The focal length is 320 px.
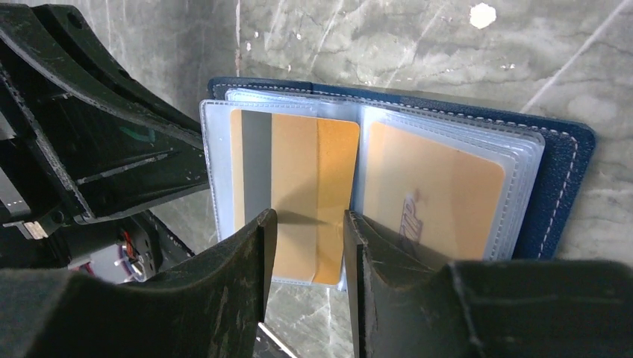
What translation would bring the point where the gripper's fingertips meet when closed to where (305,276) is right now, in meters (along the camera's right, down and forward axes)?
(-0.003, 0.031, 0.013)

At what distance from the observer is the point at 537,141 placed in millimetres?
91

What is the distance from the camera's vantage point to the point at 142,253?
1.211 ft

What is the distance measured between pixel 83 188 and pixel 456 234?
0.17 metres

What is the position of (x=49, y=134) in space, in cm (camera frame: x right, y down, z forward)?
(-12.2, -1.9, 14.3)

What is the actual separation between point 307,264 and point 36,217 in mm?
126

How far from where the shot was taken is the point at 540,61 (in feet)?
0.30

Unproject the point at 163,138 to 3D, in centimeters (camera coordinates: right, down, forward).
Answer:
(-8.0, -2.0, 16.3)

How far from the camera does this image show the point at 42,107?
14.2 centimetres

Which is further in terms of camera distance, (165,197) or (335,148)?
(165,197)

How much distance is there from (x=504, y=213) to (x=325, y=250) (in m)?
0.08

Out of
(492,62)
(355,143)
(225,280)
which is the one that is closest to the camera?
(225,280)

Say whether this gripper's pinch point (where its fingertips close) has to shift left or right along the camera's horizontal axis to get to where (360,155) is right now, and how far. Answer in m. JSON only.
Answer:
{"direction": "right", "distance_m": 0.021}

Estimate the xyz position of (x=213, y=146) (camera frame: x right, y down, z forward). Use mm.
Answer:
(-50, -14, 148)

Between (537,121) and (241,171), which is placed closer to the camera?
(537,121)

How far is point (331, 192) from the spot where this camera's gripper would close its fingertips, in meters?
0.02

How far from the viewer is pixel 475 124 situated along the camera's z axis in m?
0.10

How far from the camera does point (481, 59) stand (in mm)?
99

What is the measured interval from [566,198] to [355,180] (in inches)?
2.90

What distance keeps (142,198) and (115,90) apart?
0.187 ft

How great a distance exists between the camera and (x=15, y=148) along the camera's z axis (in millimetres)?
143

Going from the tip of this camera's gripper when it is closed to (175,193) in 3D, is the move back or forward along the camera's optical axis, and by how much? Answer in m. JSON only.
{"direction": "forward", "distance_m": 0.023}

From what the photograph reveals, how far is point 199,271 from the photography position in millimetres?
78

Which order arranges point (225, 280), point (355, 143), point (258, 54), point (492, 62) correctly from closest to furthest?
point (225, 280)
point (492, 62)
point (355, 143)
point (258, 54)

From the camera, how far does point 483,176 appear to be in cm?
10.0

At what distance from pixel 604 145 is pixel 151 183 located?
7.42 inches

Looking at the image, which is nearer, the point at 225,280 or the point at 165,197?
the point at 225,280
